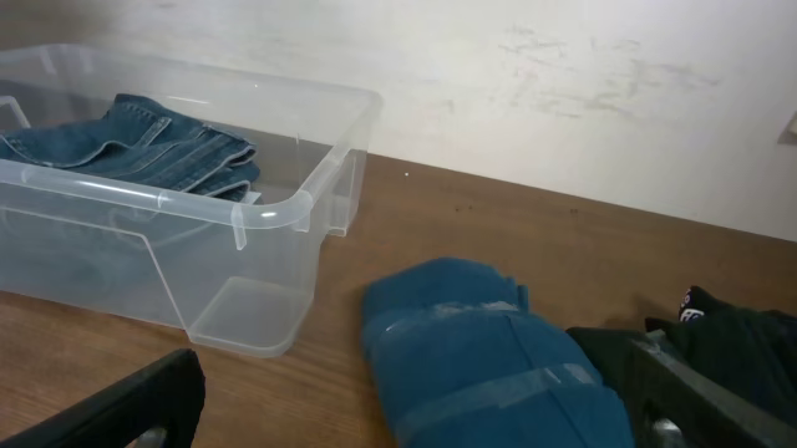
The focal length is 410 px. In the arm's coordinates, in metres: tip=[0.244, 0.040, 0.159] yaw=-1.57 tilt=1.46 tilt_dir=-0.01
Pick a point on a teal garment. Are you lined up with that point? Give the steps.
Teal garment: at (488, 380)
Spot straight below the gripper: below the image
Error right in the image ≈ 0.064 m
Error up in the image ≈ 0.085 m
Image right, in the arm's axes = (cos(yaw), sin(yaw)) = (cos(-1.57), sin(-1.57)) = (0.001, -1.000)
Image up, in the arm's axes = (-sin(yaw), cos(yaw)) = (1.000, 0.001)
Move = error right × image right + error up × image up = 0.064 × (0.001, -1.000) + 0.085 × (1.000, 0.001) = (0.085, -0.064) m
Target = tip + move = (0.244, 0.040) + (0.085, -0.064) = (0.329, -0.024) m
Length of the move = √(0.085² + (-0.064)²) = 0.106 m
Lined up (within 0.02 m)? 0.106 ≥ 0.02, so no
